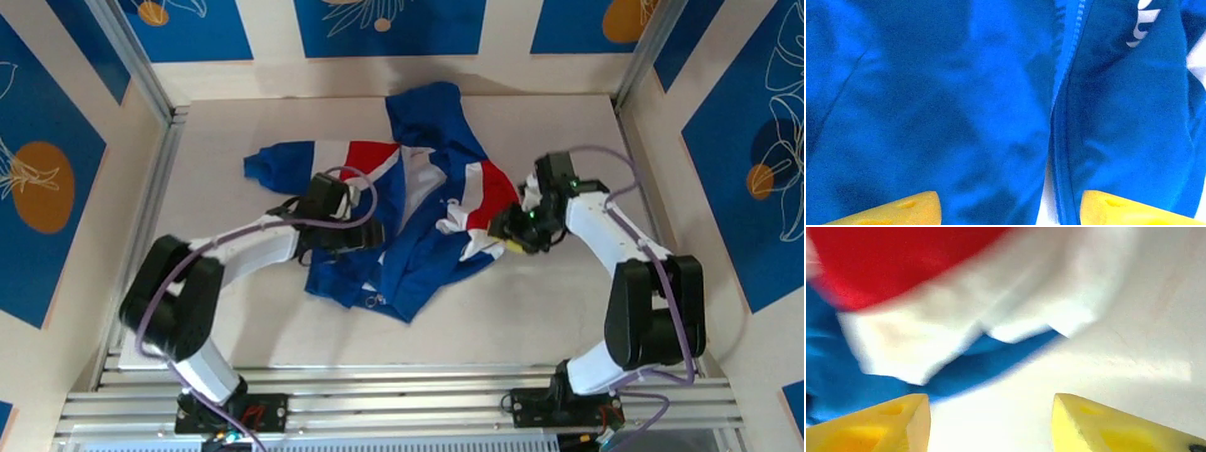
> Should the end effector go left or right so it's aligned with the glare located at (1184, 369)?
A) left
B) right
B
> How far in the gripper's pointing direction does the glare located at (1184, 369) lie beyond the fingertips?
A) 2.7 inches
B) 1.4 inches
B
